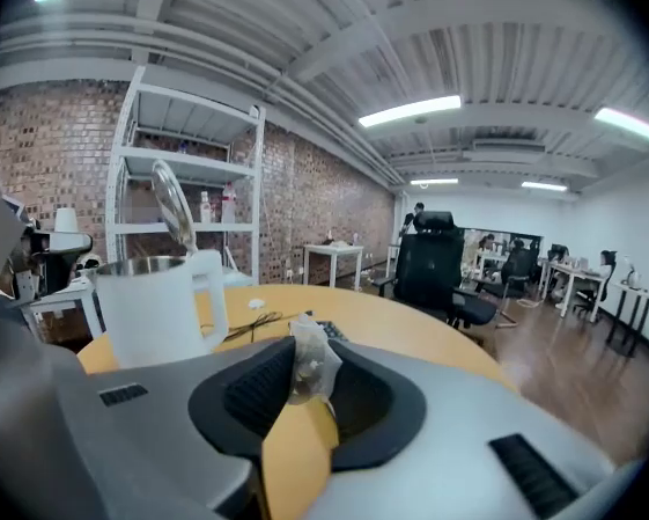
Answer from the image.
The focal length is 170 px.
The camera's distance to the surface at (248, 166) comes out to 5 ft.
The 3D distance between the surface at (370, 254) and the surface at (227, 167) comes to 13 ft.
The surface at (344, 182) is at a depth of 10 ft.
The depth at the surface at (275, 244) is 7 ft.
The depth of the surface at (307, 227) is 8 ft.
